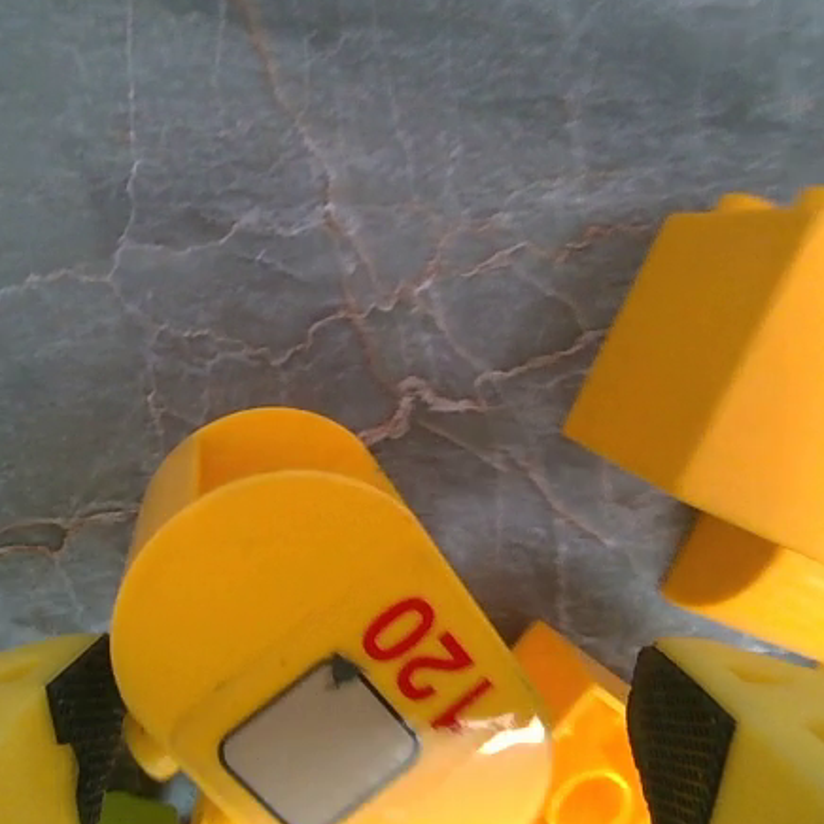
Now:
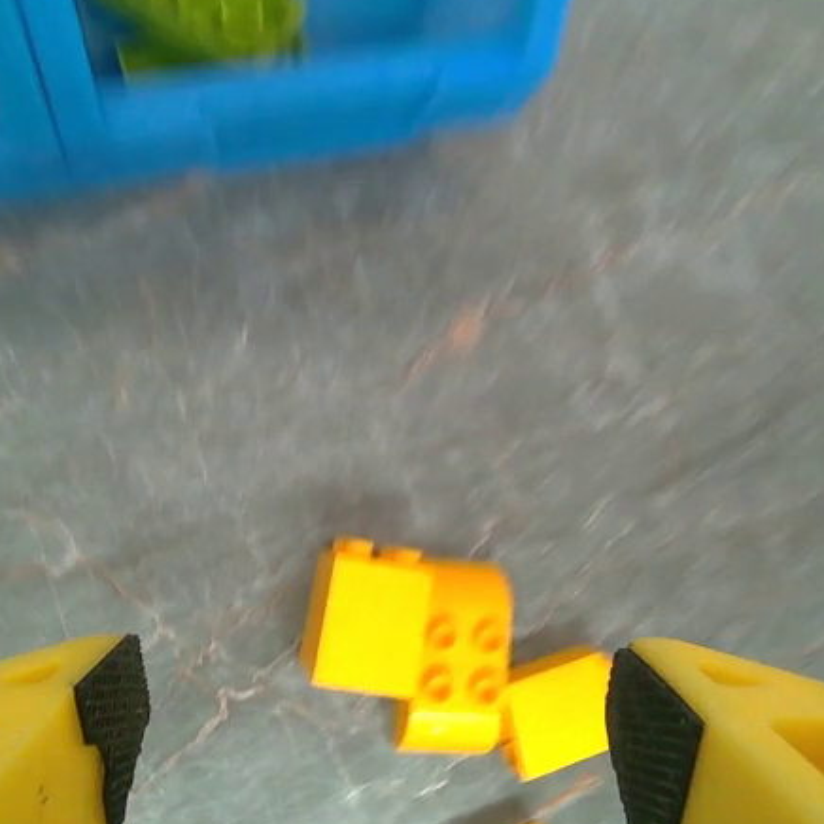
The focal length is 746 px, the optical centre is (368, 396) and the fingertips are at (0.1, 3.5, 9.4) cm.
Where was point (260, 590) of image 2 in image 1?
[554, 209]
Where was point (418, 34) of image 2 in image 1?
out of view
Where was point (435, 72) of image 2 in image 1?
out of view
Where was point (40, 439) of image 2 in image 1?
out of view
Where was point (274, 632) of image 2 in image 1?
[546, 307]
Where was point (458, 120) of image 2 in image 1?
out of view
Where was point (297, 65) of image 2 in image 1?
out of view
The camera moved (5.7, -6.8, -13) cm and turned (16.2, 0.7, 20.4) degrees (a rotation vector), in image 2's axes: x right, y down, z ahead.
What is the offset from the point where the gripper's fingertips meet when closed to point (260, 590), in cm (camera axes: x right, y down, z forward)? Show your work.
Same point in image 1: (554, 209)
Lens distortion: small
Corrected for the turn = (554, 209) rotated by (-16.2, -0.7, -20.4) degrees = (500, 371)
Parallax in x = 500 - 260 = 240 px
Pixels from centre = 500 - 368 = 132 px
Depth = (focal length × move right - pixels from centre × move ahead) / parallax = (746 × 5.7 - 132 × (-13)) / 240 = (4252.2 - (-1716)) / 240 = 5968.2 / 240 = 24.9 cm
Right of the camera = (x - centre x) × depth / focal length = (260 - 368) × 24.9 / 746 = -3.6 cm
Down from the camera = (y - centre y) × depth / focal length = (590 - 396) × 24.9 / 746 = 6.5 cm
From the fingertips = (right, down, depth) - fingertips = (-3.6, 6.5, 24.9) - (0.1, 3.5, 9.4) = (-3.7, 3.0, 15.5) cm
Between the fingers? no
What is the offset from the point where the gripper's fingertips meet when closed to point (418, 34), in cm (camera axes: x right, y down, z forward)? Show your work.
Same point in image 1: out of view, so can't triangulate
Depth by eye ≈ 28.6 cm
Right of the camera = (x - centre x) × depth / focal length = (418 - 368) × 28.6 / 746 = 1.9 cm
Down from the camera = (y - centre y) × depth / focal length = (34 - 396) × 28.6 / 746 = -13.9 cm
From the fingertips = (right, down, depth) - fingertips = (1.9, -13.9, 28.6) - (0.1, 3.5, 9.4) = (1.8, -17.4, 19.2) cm
Between the fingers? no
